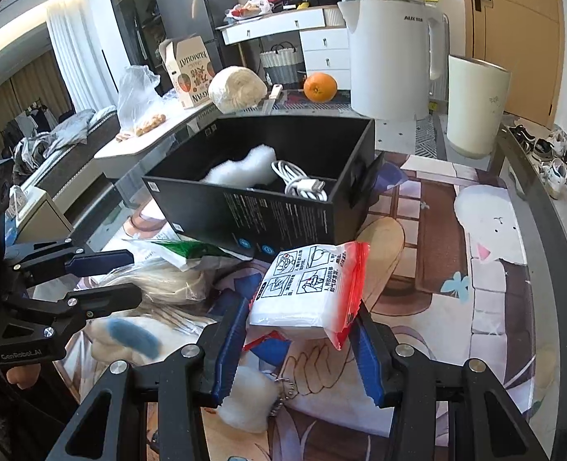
Q: camera to the orange located at (320, 86) longer than camera to the cream cylinder located at (475, 104)?
A: Yes.
Q: How far is pixel (124, 227) beyond the black open box located at (268, 207) as seen from the camera?
A: 0.136 meters.
Q: Which one is closer to the lens, the white kettle located at (392, 54) or pixel (102, 174), in this image?
A: The white kettle located at (392, 54).
Q: How much distance separates the camera from pixel (159, 176)?
A: 0.217 meters.
Q: What's the distance between the orange located at (320, 86) and the cream cylinder located at (475, 104)?
A: 0.287 meters.
Q: Can you tell me which is farther away, pixel (270, 413) or pixel (307, 151)?
A: Pixel (307, 151).
Q: Camera-to-pixel (301, 363) range?
A: 0.142 meters.
